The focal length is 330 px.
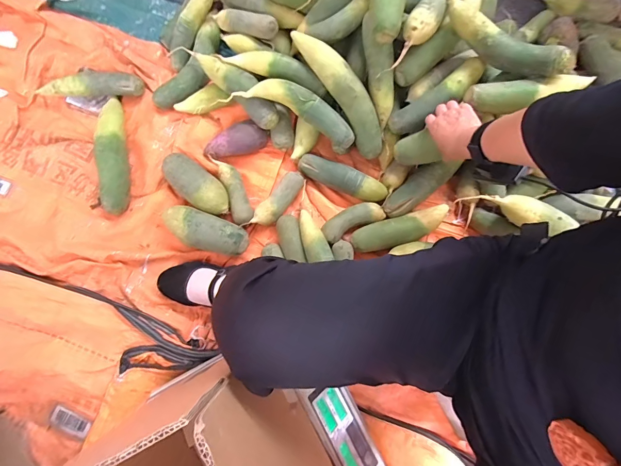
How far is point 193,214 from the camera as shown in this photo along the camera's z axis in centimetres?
67.2

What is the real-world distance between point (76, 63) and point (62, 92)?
0.103 m

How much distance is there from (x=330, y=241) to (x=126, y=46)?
0.690 m

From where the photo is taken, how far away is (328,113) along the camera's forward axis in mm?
681

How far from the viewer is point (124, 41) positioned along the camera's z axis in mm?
816

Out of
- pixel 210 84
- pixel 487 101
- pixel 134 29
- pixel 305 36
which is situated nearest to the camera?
pixel 487 101

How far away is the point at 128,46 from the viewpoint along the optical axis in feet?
2.671

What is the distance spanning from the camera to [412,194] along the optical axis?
0.708 metres

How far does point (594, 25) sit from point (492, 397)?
3.218 ft

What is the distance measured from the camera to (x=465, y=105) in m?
0.590

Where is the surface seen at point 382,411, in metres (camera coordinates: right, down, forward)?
(0.146, 0.360, 0.669)

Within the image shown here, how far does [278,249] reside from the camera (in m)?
0.694

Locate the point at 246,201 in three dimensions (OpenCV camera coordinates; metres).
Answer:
(-0.137, -0.068, 0.708)

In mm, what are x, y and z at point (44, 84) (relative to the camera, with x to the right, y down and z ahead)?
(-625, -348, 777)

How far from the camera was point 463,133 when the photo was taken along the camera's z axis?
1.774 feet

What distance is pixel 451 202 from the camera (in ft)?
2.476

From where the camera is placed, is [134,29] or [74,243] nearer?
[74,243]

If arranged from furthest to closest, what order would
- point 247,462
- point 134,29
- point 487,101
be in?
point 134,29 → point 487,101 → point 247,462

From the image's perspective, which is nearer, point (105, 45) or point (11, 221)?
point (11, 221)

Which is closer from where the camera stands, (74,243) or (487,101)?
(487,101)

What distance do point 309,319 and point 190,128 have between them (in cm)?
65.9

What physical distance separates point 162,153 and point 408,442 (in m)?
0.807

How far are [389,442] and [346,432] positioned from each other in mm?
113
